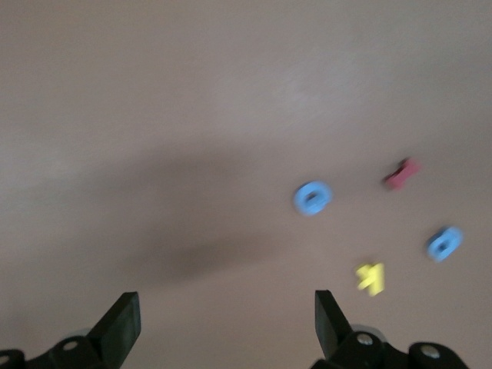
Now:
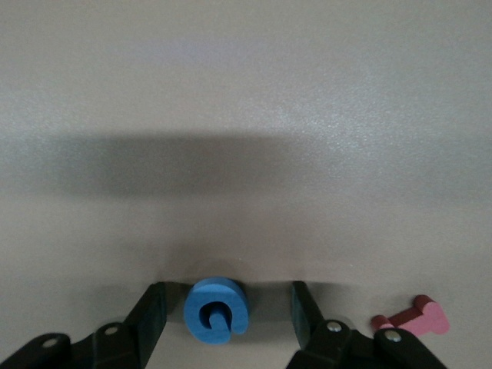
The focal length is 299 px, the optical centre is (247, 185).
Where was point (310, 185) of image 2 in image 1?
[359, 107]
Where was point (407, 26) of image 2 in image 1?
[380, 21]
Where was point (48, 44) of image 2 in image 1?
[222, 83]
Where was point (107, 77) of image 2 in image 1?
[253, 89]
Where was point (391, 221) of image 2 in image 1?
[400, 111]
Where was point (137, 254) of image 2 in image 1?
[290, 168]
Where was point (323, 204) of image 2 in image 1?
[367, 114]
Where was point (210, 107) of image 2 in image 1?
[304, 87]
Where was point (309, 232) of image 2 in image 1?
[365, 129]
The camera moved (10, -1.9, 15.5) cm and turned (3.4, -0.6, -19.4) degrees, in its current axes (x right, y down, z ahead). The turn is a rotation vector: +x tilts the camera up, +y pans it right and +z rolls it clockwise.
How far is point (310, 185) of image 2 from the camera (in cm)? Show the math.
Same point in image 1: (359, 107)
Lens distortion: small
With the camera's turn undone = (359, 107) rotated by (-3.4, 0.6, 19.4) degrees = (378, 167)
Disparity in x = 378 - 310 = 68 px
Pixels from centre = 378 - 247 = 131 px
Depth = (focal length * move right - pixels from centre * move ahead) / disparity = (299 * 10 - 131 * 15.5) / 68 = (2990 - 2030.5) / 68 = 959.5 / 68 = 14.1 cm
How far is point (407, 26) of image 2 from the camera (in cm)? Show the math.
Same point in image 1: (380, 21)
Lens distortion: small
With the camera's turn undone = (380, 21) rotated by (-3.4, 0.6, 19.4) degrees = (423, 94)
Disparity in y = 94 - 26 = 68 px
Pixels from centre = 94 - 185 = -91 px
Depth = (focal length * move down - pixels from centre * move ahead) / disparity = (299 * (-1.9) - (-91) * 15.5) / 68 = (-568.1 - (-1410.5)) / 68 = 842.4 / 68 = 12.4 cm
